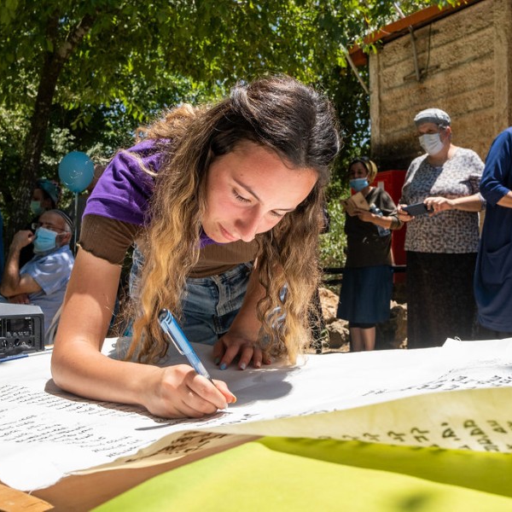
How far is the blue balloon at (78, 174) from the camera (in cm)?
507.8
